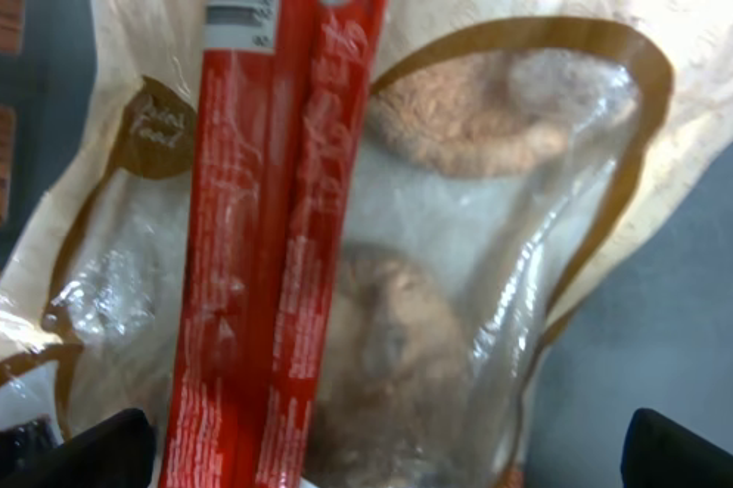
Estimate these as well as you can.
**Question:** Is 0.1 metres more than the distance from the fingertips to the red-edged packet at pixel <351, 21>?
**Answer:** yes

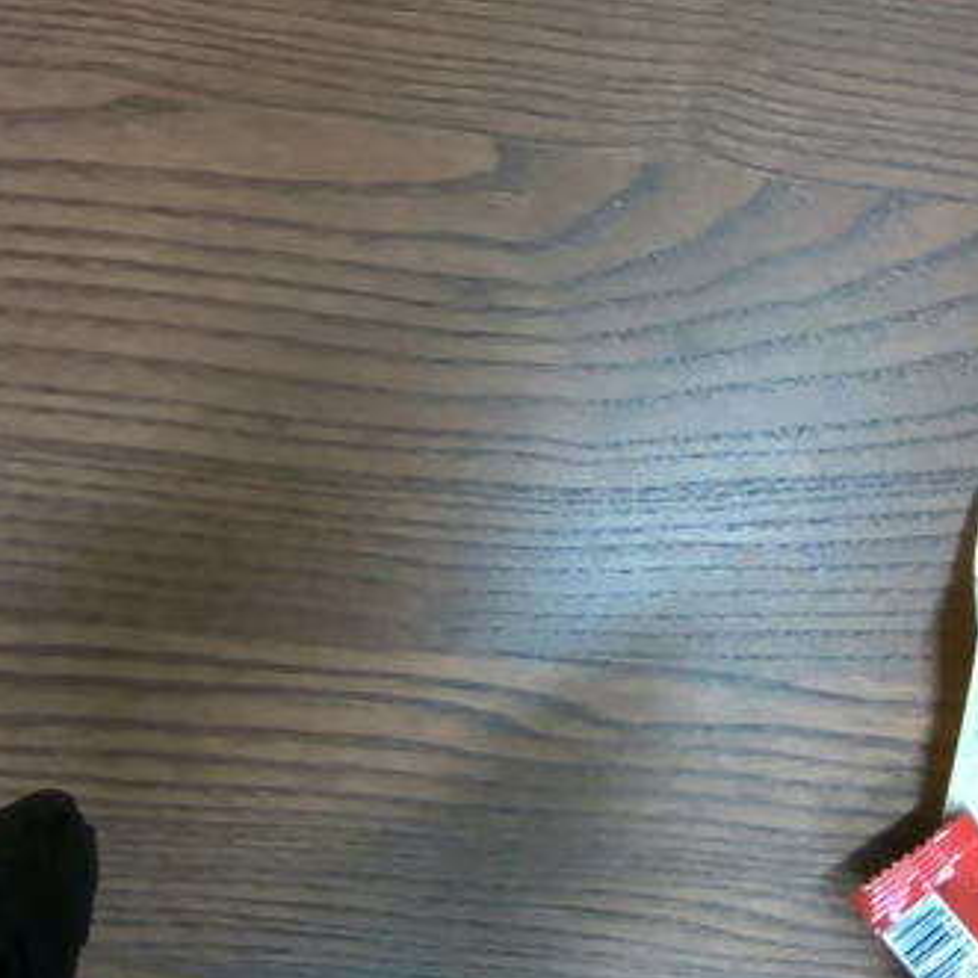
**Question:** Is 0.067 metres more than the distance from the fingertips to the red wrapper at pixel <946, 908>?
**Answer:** no

